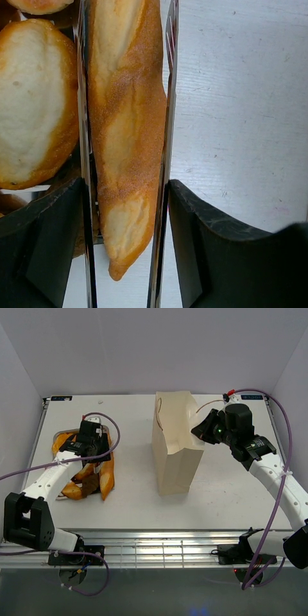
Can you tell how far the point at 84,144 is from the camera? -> Roughly 0.217 m.
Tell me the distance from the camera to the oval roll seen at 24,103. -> It's roughly 0.175 m from the lens.
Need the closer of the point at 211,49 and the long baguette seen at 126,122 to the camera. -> The long baguette seen at 126,122 is in front.
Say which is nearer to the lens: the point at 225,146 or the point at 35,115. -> The point at 35,115 is closest.
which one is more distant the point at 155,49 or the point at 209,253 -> It's the point at 155,49.
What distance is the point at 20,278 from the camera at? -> Close to 0.068 m.
